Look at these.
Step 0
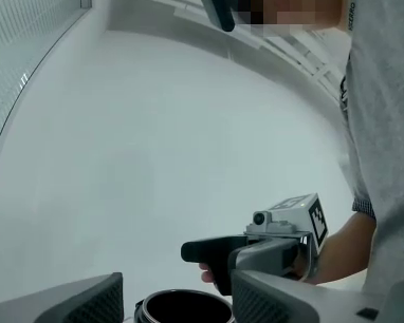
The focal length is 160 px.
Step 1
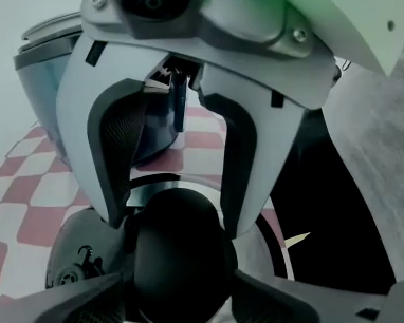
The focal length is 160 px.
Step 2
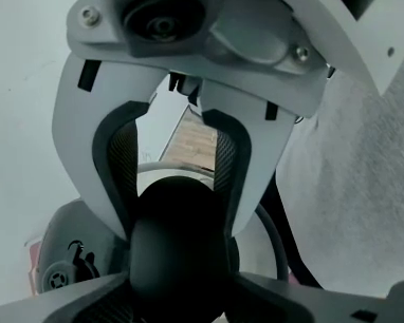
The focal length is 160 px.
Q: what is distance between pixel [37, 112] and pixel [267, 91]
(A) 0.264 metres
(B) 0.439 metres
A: (B)
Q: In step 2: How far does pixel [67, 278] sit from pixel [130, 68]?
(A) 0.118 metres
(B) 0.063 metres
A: (A)
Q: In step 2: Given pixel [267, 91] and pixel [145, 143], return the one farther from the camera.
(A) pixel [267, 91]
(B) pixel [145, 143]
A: (B)
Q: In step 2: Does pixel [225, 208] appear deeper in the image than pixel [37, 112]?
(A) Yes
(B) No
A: (B)
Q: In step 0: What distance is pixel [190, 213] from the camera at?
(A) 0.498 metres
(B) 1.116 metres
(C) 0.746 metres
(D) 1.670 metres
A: (C)
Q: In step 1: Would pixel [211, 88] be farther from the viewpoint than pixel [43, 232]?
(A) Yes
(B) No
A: (B)
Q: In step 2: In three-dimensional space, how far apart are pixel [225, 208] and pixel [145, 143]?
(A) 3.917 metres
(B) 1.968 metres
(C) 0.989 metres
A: (C)
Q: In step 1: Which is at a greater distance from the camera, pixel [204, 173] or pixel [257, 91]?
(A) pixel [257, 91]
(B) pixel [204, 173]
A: (B)
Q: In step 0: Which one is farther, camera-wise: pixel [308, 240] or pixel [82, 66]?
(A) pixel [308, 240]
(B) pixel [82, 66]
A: (B)
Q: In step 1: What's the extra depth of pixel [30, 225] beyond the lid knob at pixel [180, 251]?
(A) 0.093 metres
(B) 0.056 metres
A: (B)
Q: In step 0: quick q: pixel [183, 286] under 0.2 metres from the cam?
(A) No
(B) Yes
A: (A)
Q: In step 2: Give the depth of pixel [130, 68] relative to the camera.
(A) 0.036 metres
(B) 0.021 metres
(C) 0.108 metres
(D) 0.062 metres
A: (D)
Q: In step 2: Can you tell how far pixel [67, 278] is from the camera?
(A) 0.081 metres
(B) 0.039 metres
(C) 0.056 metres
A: (C)
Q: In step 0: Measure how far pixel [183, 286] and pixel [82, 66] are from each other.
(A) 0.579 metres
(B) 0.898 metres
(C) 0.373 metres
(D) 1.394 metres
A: (D)
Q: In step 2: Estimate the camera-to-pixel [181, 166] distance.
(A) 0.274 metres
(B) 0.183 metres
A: (B)
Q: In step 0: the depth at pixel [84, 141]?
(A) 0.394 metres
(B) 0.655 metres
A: (B)
